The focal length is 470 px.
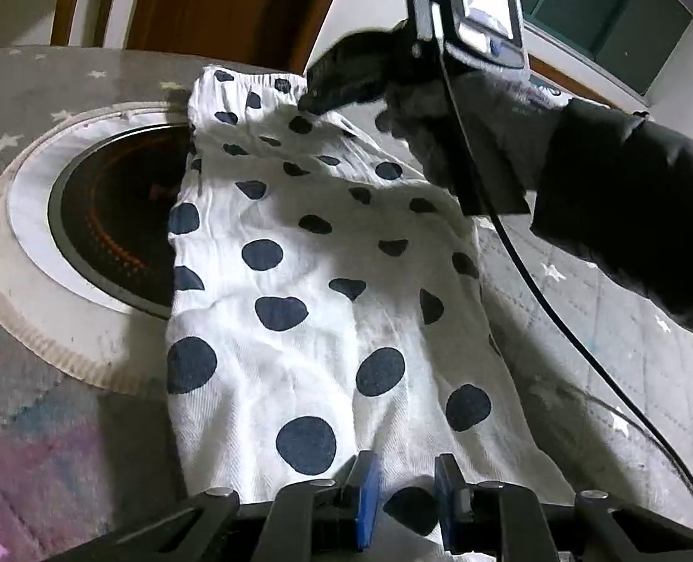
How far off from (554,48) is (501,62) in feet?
10.021

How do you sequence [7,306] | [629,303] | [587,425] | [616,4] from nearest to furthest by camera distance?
1. [7,306]
2. [587,425]
3. [629,303]
4. [616,4]

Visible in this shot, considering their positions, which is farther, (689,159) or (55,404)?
(689,159)

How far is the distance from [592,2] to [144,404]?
3765mm

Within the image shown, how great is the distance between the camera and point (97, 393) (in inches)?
6.11

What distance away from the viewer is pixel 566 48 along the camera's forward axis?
2.686 meters

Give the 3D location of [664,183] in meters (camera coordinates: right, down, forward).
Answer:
(0.166, -0.059, 0.206)

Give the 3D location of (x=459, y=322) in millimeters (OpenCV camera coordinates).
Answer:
(56, 20, 230)

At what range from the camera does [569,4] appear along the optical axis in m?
2.686

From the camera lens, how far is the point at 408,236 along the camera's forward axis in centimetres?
28.7

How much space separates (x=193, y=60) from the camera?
50.7 cm

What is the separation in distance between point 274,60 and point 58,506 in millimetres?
2492

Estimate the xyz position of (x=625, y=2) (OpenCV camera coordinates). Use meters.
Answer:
(1.973, -2.238, 2.654)

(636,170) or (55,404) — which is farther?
(636,170)

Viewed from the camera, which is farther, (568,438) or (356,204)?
(356,204)

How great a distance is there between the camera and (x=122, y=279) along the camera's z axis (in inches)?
8.25

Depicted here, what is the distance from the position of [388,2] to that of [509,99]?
83.54 inches

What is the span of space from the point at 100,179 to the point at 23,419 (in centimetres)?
17.9

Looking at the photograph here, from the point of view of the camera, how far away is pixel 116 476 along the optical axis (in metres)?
0.133

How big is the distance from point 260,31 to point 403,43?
7.371ft

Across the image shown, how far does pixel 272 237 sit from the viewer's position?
0.247 m

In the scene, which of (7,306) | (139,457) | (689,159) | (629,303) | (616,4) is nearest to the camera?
(139,457)

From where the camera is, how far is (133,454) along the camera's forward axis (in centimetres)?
14.2
